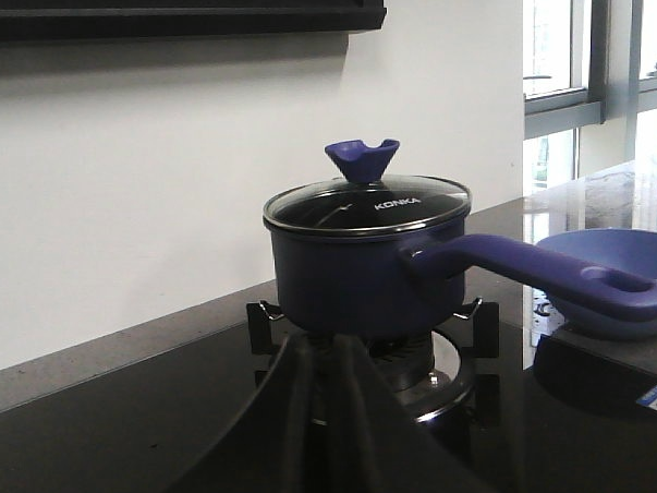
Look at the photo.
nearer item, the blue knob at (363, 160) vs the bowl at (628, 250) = The blue knob
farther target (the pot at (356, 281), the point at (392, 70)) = The point at (392, 70)
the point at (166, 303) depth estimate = 62cm
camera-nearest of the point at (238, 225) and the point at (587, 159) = The point at (238, 225)
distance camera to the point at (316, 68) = 67cm
